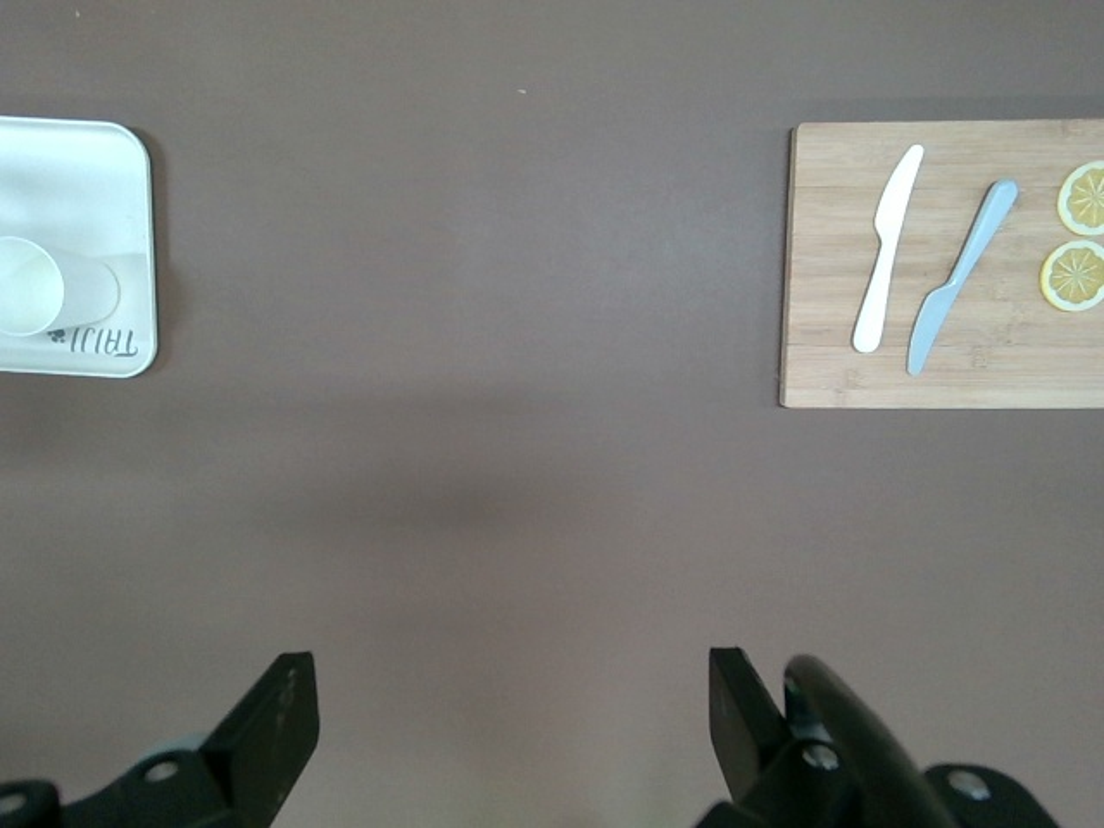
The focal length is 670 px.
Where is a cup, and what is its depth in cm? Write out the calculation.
Position in the image: (56, 288)
Edges: (59, 250), (59, 328)
Apparent span = 328 - 250 = 78 px
True span ≈ 6.1 cm
Distance = focal length · true span / apparent span = 670 · 6.1 / 78 = 52.4 cm
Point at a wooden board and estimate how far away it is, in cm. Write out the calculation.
Position in the image: (1006, 352)
Edges: (942, 123), (942, 406)
Apparent span = 406 - 123 = 283 px
True span ≈ 23.8 cm
Distance = focal length · true span / apparent span = 670 · 23.8 / 283 = 56.3 cm
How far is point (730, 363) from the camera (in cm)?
59.5
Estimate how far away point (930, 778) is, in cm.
9.6
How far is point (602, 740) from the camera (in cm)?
65.5
